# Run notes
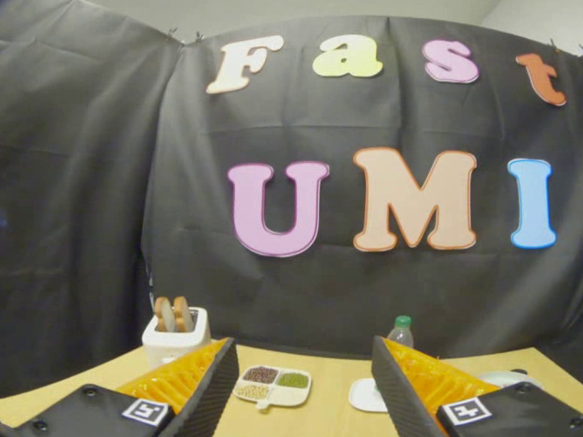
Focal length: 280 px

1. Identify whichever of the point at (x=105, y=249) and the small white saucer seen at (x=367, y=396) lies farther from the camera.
the point at (x=105, y=249)
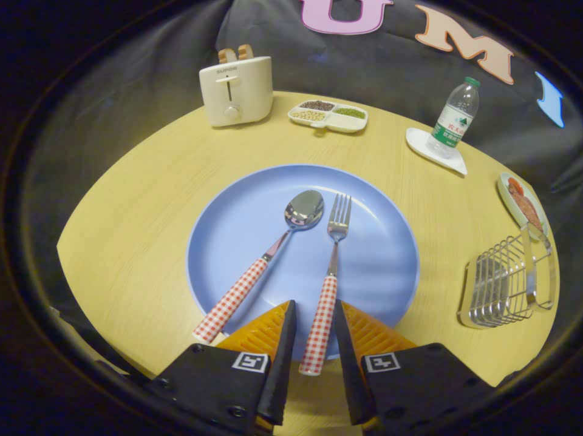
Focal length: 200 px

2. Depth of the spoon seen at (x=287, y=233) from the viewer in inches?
7.8 in
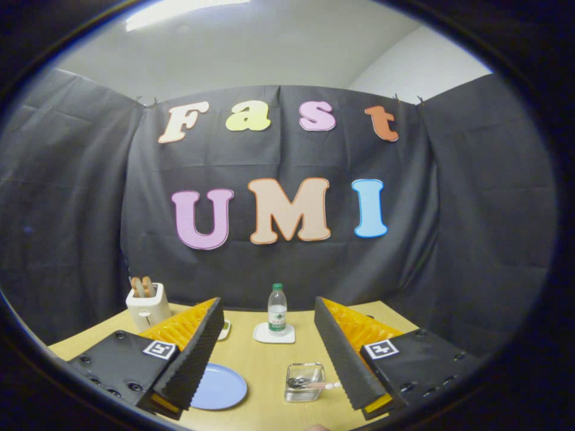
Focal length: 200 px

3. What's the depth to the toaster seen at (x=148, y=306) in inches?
16.2 in
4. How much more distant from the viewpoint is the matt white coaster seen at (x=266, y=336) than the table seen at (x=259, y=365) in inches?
6.0 in
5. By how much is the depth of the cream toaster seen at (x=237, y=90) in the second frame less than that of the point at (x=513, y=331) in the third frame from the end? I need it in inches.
10.4 in
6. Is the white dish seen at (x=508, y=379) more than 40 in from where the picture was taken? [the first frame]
nope
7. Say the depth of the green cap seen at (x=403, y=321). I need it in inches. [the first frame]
18.0 in
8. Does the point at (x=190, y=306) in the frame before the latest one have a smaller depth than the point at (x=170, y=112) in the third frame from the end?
yep
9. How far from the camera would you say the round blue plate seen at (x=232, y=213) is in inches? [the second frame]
8.3 in
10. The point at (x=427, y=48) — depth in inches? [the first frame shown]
27.1 in
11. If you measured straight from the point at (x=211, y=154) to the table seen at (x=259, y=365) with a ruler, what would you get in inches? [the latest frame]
37.7 in
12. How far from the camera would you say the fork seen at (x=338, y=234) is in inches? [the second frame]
7.7 in
